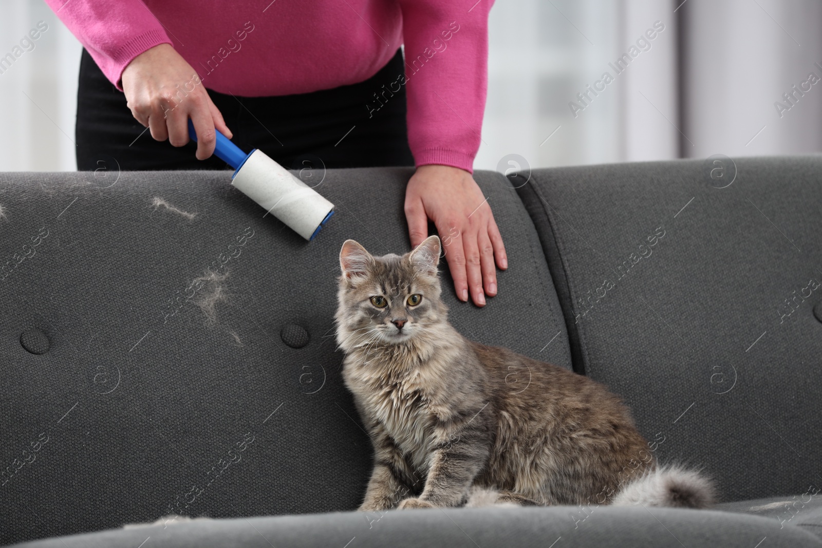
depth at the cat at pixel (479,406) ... 104.5 centimetres
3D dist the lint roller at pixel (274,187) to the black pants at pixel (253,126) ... 19.1 centimetres
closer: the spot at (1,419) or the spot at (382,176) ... The spot at (1,419)
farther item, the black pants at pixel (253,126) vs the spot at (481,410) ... The black pants at pixel (253,126)
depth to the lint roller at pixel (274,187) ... 110.0 centimetres
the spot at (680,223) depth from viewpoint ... 124.2 centimetres
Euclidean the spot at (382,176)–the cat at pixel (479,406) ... 34.1 centimetres
